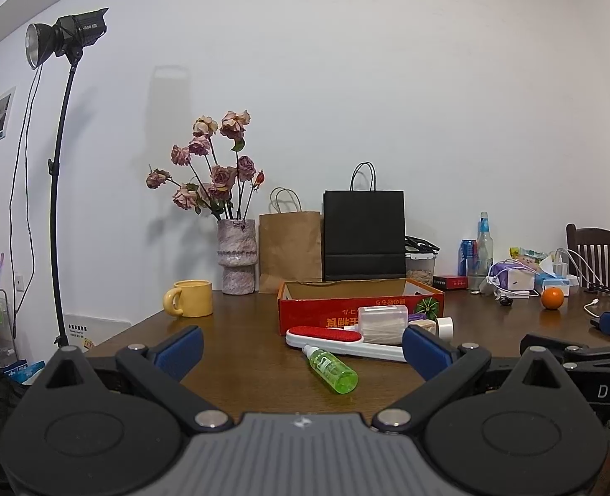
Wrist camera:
### Estimate how far from the lens the red cardboard box near (306, 313) is. I need it in centimeters. Just the number.
56.0

### Which is nearer to us in this shot, the surface at (430, 415) or the surface at (159, 192)?
surface at (430, 415)

### Along the viewing direction, how far away is the red-and-white lint brush near (339, 341) (centimeters)? Just the number.
46.2

### Is the green spray bottle near (331, 368) set back farther from the camera than the surface at (472, 253)? (yes/no)
No

### Distance of the surface at (556, 161) from the lens (centimeters)? Just the number.
99.2

### Depth of the surface at (501, 253) from the viewer (centimeters)? Just the number.
102.8

### Estimate how far from the lens the surface at (384, 415) is. I need it in centimeters. Just the number.
6.0

